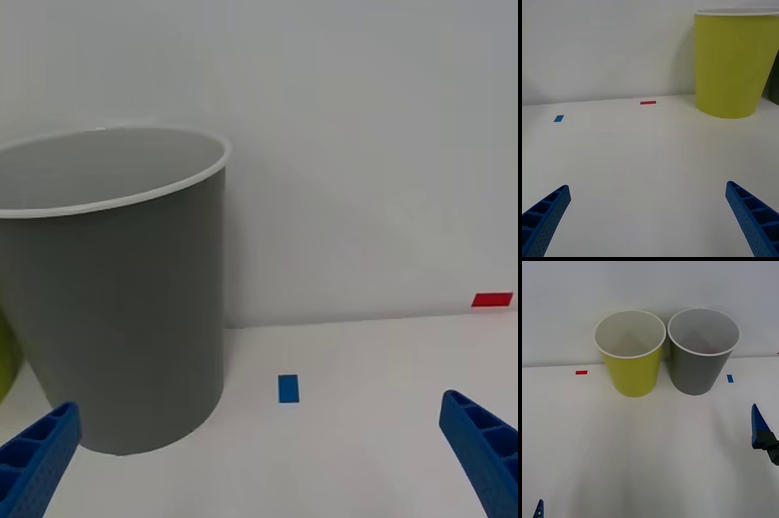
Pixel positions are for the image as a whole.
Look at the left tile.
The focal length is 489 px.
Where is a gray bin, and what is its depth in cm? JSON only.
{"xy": [121, 331], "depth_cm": 33.4}
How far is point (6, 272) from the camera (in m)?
0.306
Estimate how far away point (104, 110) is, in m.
0.439
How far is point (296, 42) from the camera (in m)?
0.413
